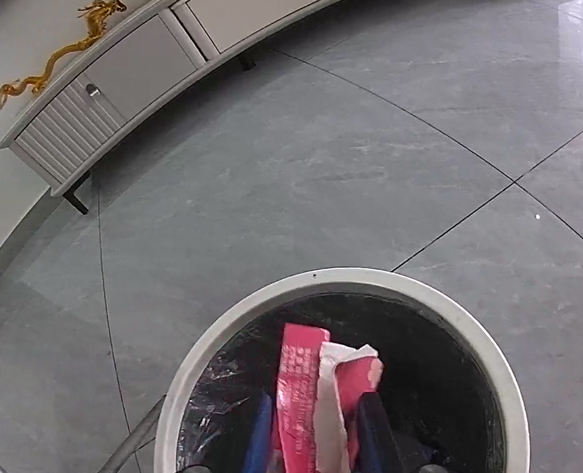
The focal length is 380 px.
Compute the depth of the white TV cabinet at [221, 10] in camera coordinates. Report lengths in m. 0.990
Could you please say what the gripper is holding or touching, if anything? The gripper appears to be holding a crumpled pink and white wrapper.
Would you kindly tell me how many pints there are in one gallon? 8 pints
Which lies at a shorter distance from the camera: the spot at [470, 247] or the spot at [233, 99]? spot at [470, 247]
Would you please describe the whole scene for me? The view looks down into a round bin with a white rim and a dark lining, with a crumpled pink and white item at its opening. The bin stands on a grey tiled floor. A long, low white cabinet stands along the wall at the upper left, with a golden dragon-like ornament on top.
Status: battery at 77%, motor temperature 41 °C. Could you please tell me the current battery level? 77%
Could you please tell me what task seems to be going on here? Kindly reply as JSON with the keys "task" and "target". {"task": "putting a piece of rubbish into a bin", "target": "pink and white wrapper"}
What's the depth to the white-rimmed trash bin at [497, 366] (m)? 0.181
